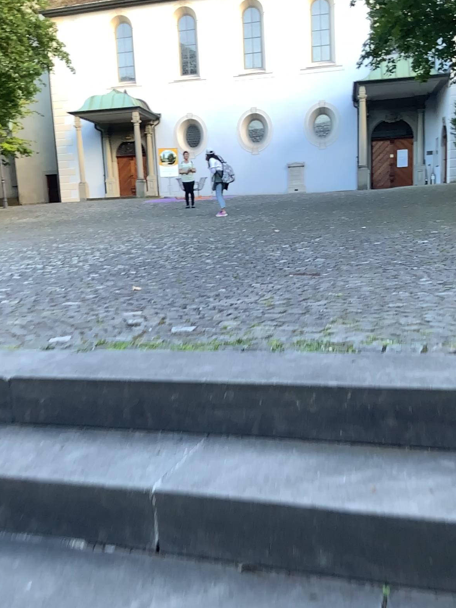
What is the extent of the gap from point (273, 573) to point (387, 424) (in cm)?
43

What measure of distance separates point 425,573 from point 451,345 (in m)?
0.85

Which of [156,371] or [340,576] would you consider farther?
[156,371]

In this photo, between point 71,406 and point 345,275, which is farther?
point 345,275

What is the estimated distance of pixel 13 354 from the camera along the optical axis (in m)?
2.10

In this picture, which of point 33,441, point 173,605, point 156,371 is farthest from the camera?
point 156,371

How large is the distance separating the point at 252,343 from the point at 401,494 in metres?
0.98

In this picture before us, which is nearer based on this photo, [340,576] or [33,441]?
[340,576]

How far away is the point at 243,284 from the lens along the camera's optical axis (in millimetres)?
3836

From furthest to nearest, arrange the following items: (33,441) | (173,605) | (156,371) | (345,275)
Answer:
(345,275) > (156,371) > (33,441) > (173,605)

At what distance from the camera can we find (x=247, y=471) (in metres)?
1.37

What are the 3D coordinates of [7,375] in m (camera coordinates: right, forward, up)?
(-0.65, 1.81, -0.21)

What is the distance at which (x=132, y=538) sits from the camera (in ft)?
4.25

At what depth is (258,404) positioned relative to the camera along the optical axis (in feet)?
5.00

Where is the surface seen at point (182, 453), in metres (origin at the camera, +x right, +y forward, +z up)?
(-0.11, 1.48, -0.36)

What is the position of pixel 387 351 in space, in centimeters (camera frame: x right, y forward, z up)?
(46, 179, -14)

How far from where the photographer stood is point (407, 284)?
3459mm

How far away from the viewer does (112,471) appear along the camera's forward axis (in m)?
1.41

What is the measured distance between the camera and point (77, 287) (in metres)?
4.15

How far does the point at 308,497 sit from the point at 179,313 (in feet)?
5.99

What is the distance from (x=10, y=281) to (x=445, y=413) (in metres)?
3.92

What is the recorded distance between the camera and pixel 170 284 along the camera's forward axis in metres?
4.01

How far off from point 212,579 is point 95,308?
229 cm
